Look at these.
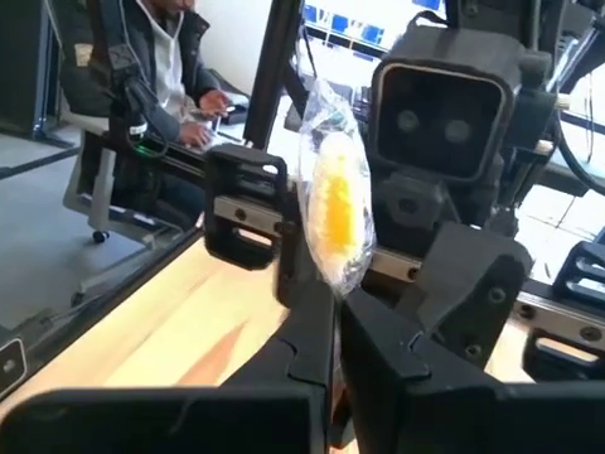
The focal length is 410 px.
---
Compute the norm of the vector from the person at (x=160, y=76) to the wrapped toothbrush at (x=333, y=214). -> 123.3 cm
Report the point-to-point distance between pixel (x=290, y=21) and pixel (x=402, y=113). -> 43.8 cm
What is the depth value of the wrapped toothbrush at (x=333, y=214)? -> 10.0 cm
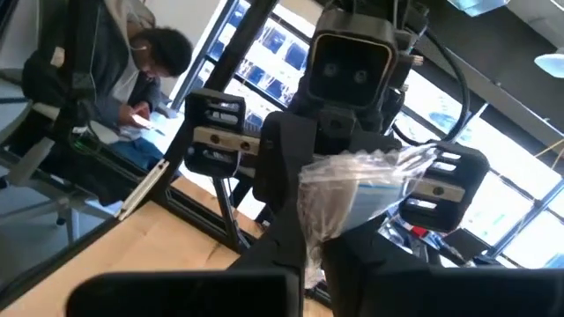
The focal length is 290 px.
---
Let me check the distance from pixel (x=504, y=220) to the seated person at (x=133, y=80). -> 379.6 cm
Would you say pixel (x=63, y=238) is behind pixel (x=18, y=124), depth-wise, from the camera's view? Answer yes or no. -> yes
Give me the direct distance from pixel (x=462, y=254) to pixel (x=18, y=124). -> 300.7 cm
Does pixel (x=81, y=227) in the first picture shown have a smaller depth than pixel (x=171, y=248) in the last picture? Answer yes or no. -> no
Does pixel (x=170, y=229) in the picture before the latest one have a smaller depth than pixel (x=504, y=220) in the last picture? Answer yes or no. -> yes
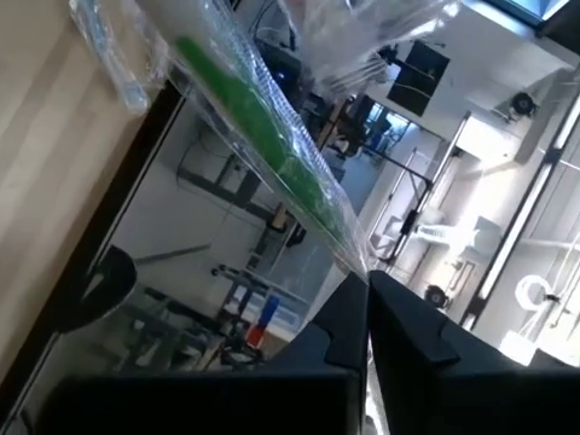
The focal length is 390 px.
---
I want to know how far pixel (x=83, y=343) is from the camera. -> 288.7 cm
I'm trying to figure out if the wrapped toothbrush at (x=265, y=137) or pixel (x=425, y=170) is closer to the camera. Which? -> the wrapped toothbrush at (x=265, y=137)
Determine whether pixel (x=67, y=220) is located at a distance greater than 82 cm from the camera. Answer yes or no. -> no
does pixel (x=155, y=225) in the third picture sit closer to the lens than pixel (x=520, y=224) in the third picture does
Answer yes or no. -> no
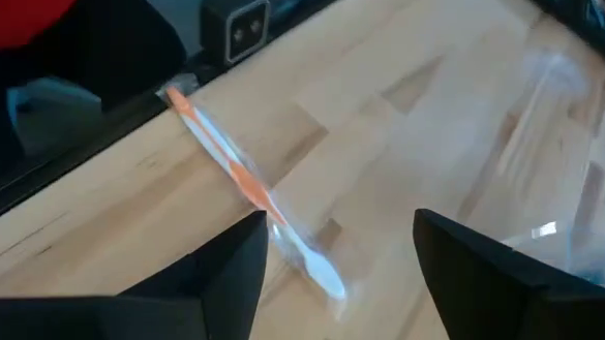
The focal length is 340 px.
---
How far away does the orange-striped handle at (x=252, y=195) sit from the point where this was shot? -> 22.5 cm
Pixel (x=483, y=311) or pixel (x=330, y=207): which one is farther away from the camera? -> pixel (x=330, y=207)
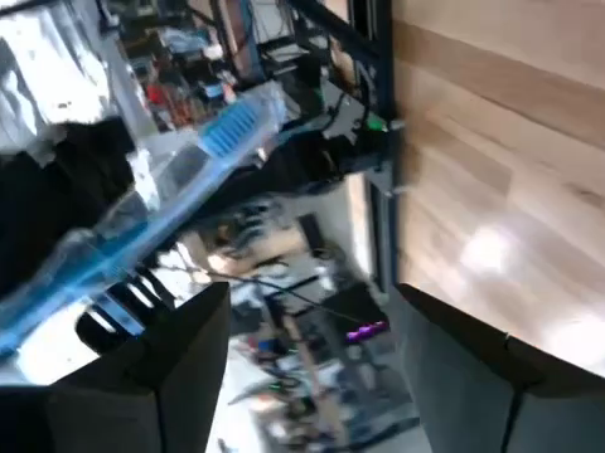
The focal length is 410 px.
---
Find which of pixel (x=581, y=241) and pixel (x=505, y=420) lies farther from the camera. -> pixel (x=581, y=241)
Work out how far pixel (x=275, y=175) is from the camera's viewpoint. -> 55.3 cm
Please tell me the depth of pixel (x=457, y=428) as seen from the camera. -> 7.7 cm
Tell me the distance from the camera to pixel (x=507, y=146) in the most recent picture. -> 38.5 cm
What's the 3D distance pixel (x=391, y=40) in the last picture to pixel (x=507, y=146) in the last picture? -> 20.5 cm
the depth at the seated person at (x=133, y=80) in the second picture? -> 113.5 cm
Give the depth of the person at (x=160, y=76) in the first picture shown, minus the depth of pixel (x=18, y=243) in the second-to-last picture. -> 99.5 cm
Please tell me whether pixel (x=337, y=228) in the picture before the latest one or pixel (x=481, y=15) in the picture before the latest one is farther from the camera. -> pixel (x=481, y=15) in the picture before the latest one
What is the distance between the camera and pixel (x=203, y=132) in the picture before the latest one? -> 23.5 cm
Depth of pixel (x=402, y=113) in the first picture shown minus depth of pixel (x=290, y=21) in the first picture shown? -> -37.2 cm
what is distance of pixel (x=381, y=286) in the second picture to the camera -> 5.0 cm
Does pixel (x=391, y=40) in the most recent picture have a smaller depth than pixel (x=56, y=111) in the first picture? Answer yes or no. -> yes
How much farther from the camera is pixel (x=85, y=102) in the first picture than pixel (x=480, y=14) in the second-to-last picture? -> 58.5 cm
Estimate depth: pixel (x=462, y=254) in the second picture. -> 242.8 cm
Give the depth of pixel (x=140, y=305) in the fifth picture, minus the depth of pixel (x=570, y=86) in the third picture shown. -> -406.4 cm
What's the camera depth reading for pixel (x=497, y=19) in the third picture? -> 435.3 cm
